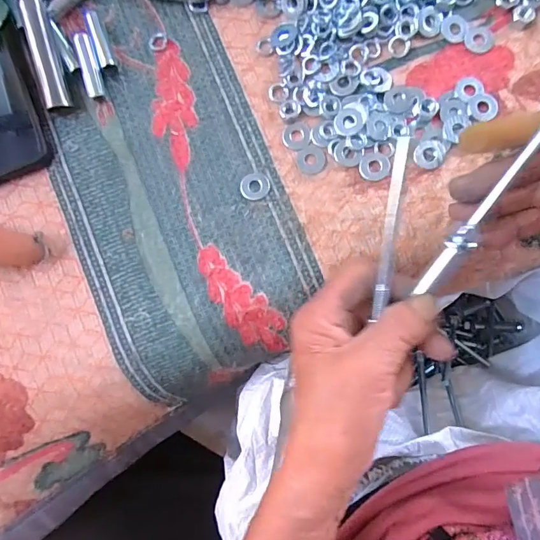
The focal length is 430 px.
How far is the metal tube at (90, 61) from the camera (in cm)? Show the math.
Endpoints: (80, 32), (97, 98)
Real size ≈ 4.5 cm
Size in the image = √((97 − 80)² + (98 − 32)²) = 68 px
Distance from the camera = focal length × real size ÷ size in the image = 430 × 4.5 ÷ 68 = 28.5 cm
